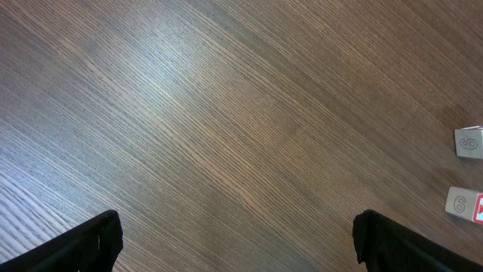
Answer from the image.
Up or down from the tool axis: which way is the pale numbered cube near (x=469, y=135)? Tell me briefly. The gripper should go down.
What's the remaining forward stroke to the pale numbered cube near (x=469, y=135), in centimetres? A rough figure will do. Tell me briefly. Approximately 16 centimeters.
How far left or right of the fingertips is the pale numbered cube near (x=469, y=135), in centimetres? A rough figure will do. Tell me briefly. About 24 centimeters right.
